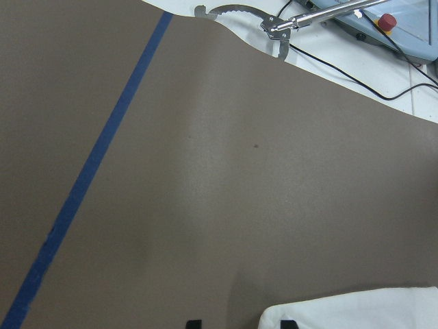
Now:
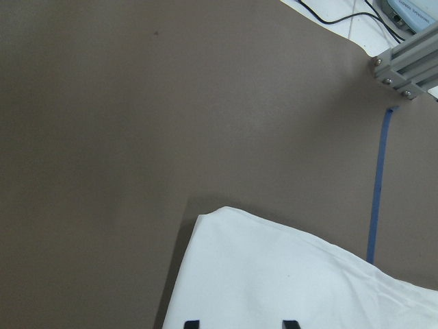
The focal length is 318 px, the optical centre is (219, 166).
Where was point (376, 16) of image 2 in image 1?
[435, 85]
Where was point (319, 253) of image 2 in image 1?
out of view
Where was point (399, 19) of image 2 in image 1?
out of view
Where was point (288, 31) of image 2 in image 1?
[374, 122]
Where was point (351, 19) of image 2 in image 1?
[411, 92]
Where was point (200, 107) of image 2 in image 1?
[309, 217]
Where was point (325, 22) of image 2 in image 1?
[387, 98]
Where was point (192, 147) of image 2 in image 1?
[309, 263]
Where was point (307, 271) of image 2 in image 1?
out of view
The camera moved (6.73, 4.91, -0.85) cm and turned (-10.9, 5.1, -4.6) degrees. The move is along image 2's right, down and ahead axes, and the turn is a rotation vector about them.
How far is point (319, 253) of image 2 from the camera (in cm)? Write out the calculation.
Same point in image 1: out of view, so can't triangulate
Depth: about 30.3 cm
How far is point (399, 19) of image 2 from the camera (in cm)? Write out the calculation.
Same point in image 1: out of view, so can't triangulate
Depth: about 59.7 cm
